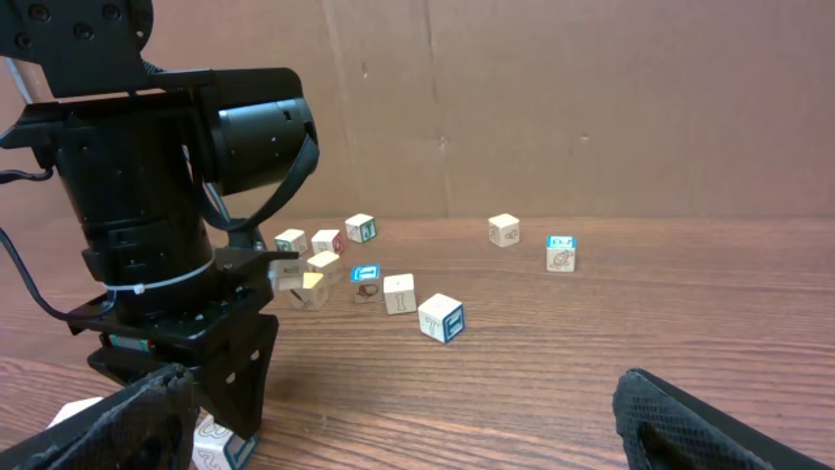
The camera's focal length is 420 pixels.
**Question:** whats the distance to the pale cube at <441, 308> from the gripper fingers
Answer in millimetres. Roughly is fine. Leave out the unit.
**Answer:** 298

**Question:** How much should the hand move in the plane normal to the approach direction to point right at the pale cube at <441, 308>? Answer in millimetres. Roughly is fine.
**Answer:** right: 24; down: 154

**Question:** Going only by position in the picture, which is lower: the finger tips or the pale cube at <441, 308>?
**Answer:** the finger tips

